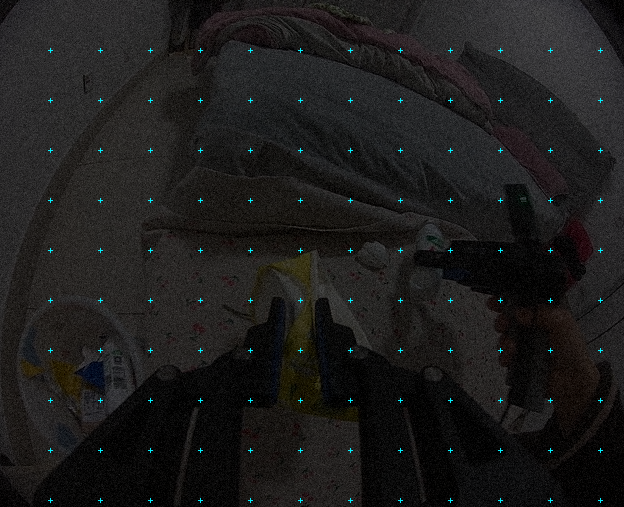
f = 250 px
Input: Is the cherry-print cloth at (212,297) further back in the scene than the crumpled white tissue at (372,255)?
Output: no
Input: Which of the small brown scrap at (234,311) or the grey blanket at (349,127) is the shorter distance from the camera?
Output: small brown scrap
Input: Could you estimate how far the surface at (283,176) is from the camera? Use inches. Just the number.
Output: 9.5
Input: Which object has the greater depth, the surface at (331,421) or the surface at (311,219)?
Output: surface at (311,219)
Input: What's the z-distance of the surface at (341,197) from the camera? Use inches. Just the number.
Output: 11.0
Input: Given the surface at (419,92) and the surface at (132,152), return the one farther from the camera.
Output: surface at (419,92)
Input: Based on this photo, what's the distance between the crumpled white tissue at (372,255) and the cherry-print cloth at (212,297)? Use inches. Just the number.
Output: 7.7
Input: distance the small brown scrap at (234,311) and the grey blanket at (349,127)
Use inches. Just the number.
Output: 9.8
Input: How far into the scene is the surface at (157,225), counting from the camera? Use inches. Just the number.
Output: 9.8
